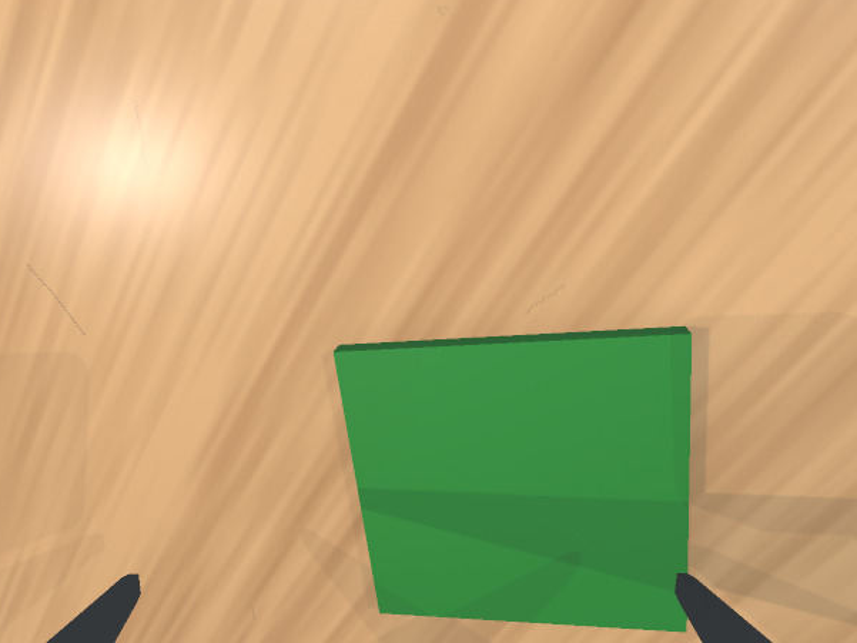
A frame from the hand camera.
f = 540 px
The gripper's vertical error to the surface at (441, 141), expressed in its own frame, is 3 inches up.
Horizontally, the tile is offset from the gripper to the right.
To line up on the surface at (625, 227), the camera view shows the gripper should go up.
Relative to the gripper's fingertips, the surface at (809, 478) is positioned 3 inches right, 0 inches up and 1 inch forward.
The side of the gripper that the surface at (625, 227) is on is the right.
Moving straight along its axis, the tool tip reaches the level of the surface at (441, 141) after 1 inch.
